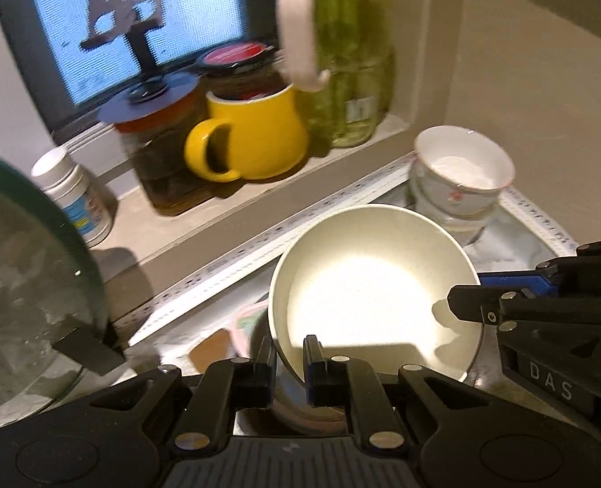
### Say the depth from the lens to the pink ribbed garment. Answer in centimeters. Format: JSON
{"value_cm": null}

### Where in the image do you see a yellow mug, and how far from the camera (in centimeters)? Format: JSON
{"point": [254, 144], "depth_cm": 26.8}

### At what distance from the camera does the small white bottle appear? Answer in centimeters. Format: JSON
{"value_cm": 22.7}

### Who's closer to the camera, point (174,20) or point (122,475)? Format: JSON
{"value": "point (122,475)"}

